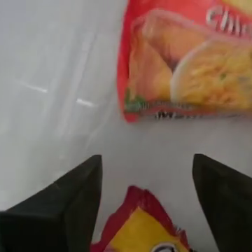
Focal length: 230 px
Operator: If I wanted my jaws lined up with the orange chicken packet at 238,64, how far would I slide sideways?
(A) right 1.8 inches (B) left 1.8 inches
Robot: A
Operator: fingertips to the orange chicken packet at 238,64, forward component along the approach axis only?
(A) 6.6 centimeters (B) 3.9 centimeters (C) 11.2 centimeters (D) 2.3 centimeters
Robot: D
